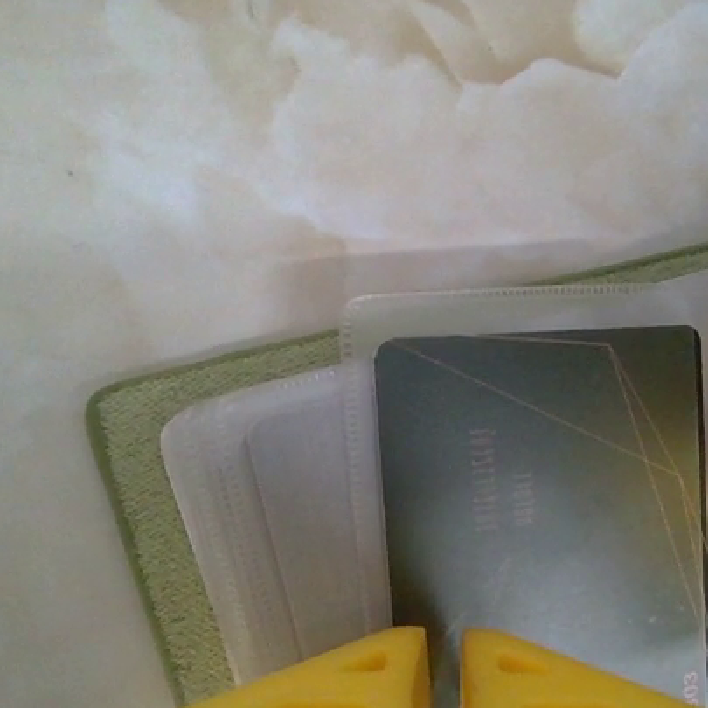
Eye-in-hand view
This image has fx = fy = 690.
Input: Compute the distance along the gripper's forward axis from the finger tips to the silvery credit card near (544, 495). Answer in mm.
Output: 17 millimeters
Input: Relative to the gripper's current aim, how far over and up or down is the silvery credit card near (544, 495) (mm)?
Output: right: 15 millimeters, then up: 16 millimeters
